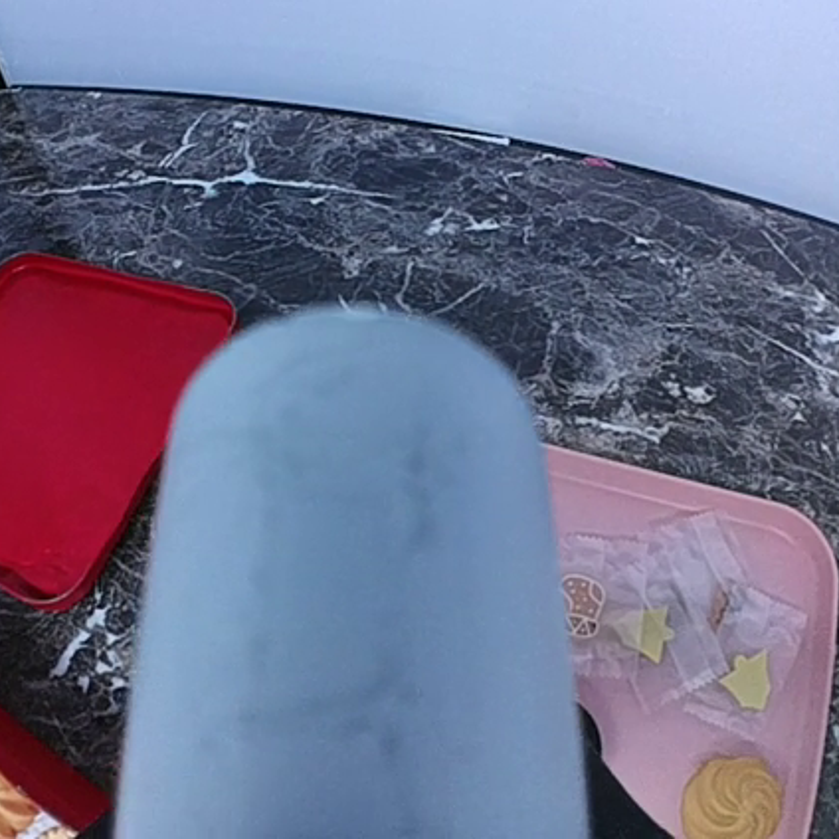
1. sideways move needed to align with the red lid at (14, 452)? Answer in mm. Number only. Count right as positive.
-184
2. Lateral offset, tool tip to the pink tray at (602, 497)? Answer in mm. Number only. Count right as positive.
+98
3. In the direction the gripper is pointing, how far off is the pink tray? Answer in mm. Number only.
164
